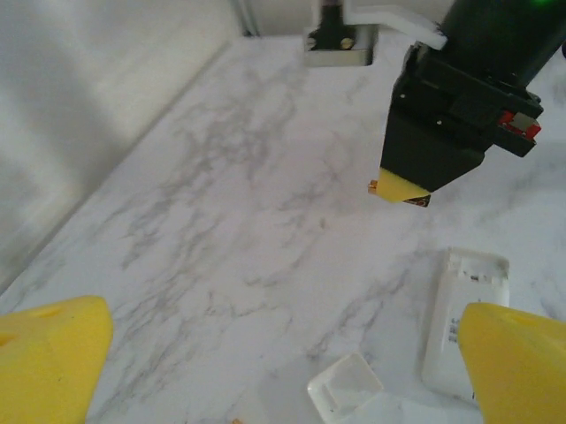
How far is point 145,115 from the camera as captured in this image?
64.1 centimetres

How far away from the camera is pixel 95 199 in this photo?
55.3 centimetres

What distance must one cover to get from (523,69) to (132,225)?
0.470 m

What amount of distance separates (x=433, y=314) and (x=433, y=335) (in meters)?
0.020

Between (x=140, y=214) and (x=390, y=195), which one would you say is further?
(x=140, y=214)

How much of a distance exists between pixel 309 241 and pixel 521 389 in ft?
1.041

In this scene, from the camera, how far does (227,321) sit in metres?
0.356

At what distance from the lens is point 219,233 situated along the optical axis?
433 millimetres

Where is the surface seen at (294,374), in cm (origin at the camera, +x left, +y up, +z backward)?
(-1.1, -14.6, -30.7)

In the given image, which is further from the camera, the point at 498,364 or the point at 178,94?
the point at 178,94

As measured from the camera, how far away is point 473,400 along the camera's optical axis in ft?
0.841

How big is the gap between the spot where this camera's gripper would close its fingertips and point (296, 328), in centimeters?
25.1

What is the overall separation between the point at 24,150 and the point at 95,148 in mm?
104

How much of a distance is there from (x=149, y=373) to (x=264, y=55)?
0.594m

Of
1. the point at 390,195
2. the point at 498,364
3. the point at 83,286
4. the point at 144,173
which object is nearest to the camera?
the point at 498,364

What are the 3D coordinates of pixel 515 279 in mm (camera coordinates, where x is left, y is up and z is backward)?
(-206, -61, -302)

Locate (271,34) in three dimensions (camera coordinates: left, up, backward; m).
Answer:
(0.025, 0.414, -0.812)

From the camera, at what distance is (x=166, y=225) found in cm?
46.9

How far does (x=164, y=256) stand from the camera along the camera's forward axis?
43.5 centimetres

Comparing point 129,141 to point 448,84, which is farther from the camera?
point 129,141

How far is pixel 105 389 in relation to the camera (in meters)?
0.348

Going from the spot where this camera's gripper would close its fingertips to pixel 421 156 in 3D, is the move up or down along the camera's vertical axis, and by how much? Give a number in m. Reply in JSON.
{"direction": "up", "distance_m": 0.061}

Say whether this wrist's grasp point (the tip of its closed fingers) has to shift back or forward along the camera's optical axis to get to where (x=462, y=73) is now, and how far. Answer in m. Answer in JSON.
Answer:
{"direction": "forward", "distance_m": 0.057}

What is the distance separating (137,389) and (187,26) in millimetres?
640

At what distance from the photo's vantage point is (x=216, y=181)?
0.495m

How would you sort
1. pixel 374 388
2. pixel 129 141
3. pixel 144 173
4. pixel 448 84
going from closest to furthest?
1. pixel 448 84
2. pixel 374 388
3. pixel 144 173
4. pixel 129 141

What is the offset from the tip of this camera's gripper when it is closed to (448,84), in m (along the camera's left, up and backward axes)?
(-0.075, 0.087, -0.061)
